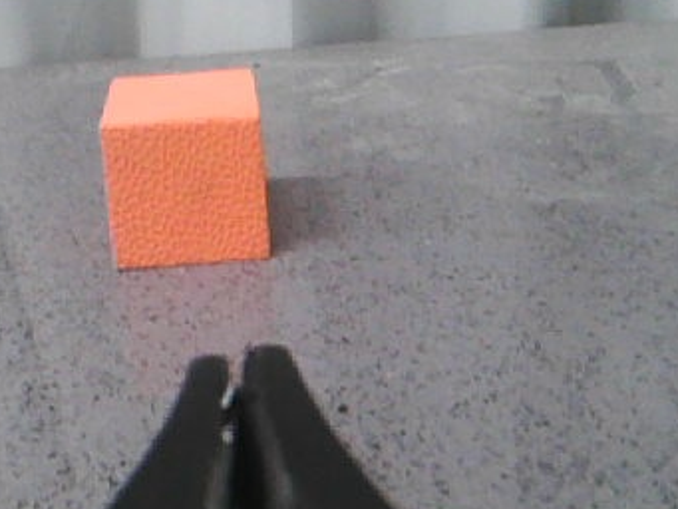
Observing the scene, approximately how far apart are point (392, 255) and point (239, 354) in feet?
0.28

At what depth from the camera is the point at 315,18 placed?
0.66m

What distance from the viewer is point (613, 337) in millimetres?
327

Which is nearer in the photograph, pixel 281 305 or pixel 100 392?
pixel 100 392

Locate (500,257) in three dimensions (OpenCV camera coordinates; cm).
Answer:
(6.0, 0.1, 37.7)

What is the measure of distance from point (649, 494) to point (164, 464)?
0.657 ft

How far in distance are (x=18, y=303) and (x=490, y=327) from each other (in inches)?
6.57

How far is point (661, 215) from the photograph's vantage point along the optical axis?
40.6 cm

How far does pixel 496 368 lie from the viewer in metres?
0.31

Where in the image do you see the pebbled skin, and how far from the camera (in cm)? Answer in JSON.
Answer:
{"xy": [187, 168], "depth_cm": 35.7}

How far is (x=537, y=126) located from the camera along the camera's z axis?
0.50m

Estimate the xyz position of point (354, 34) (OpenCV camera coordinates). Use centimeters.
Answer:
(1.2, -15.4, 67.9)

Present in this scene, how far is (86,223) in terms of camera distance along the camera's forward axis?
0.41 m

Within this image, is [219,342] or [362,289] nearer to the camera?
[219,342]

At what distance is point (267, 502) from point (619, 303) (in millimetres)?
278

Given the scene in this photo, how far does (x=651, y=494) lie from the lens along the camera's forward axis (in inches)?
10.31

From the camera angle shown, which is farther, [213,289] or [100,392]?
[213,289]

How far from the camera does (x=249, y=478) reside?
0.10m
